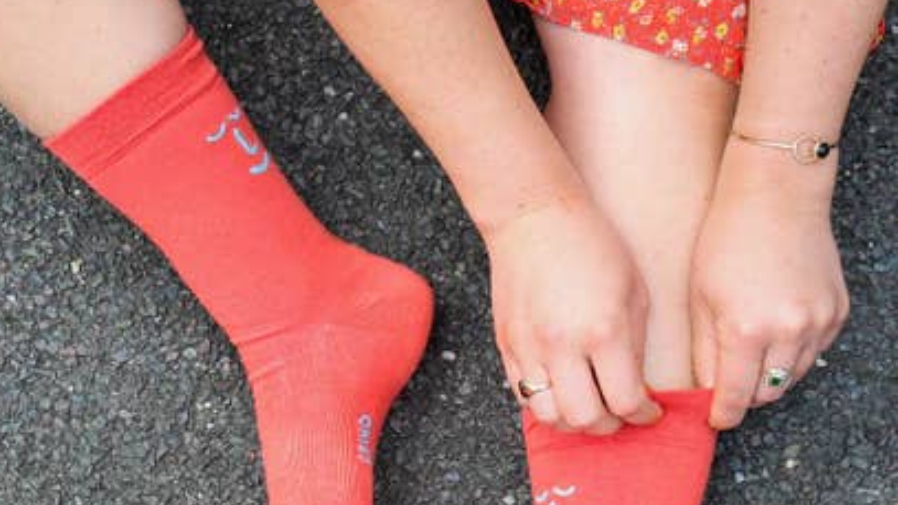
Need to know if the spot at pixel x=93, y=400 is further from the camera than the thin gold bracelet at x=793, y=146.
Yes.

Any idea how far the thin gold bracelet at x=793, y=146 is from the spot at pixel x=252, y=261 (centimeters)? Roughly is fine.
roughly 33 centimeters

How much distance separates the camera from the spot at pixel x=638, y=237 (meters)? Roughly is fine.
Somewhere near 1.22 meters.

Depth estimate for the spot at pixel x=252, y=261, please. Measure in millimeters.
The spot at pixel x=252, y=261 sits about 1256 millimeters away.

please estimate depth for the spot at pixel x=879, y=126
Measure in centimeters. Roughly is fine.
130 centimeters or so.

